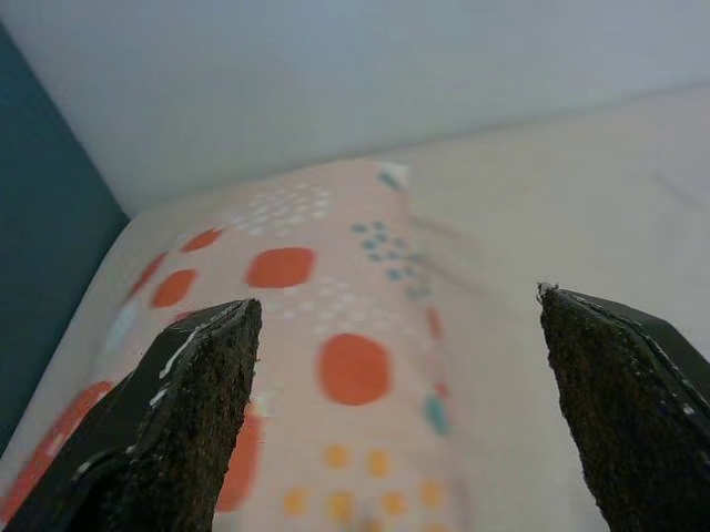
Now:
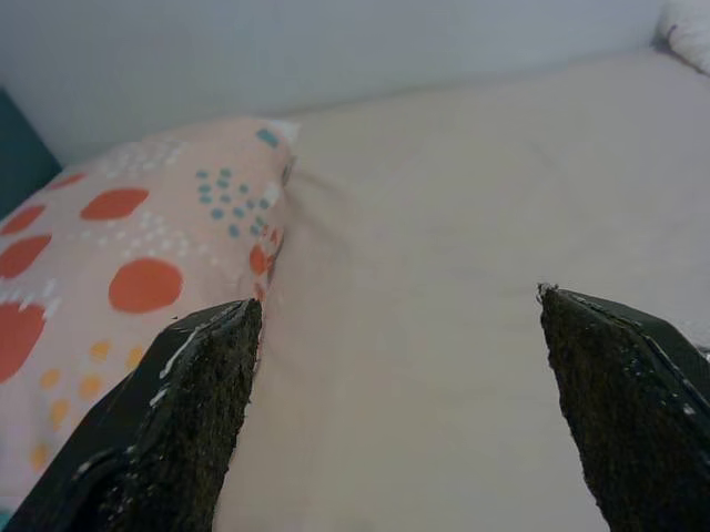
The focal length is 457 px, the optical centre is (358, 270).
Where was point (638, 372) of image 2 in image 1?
on the gripper
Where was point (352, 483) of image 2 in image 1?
out of view
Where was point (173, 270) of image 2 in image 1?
[377, 348]
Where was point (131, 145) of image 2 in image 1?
[256, 196]
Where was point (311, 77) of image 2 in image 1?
[396, 116]
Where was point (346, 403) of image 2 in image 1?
[573, 499]
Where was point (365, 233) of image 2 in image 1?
[511, 285]
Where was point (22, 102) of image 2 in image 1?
[95, 151]
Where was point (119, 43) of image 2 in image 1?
[201, 88]
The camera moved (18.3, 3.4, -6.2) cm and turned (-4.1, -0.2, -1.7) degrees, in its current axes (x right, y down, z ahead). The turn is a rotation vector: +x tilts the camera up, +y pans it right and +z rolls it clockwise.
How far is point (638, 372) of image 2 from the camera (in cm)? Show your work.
In image 1: it moves with the camera, so can't triangulate
Depth by eye ≈ 6.9 cm
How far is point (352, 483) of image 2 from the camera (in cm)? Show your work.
In image 1: out of view, so can't triangulate
Depth by eye ≈ 38.9 cm
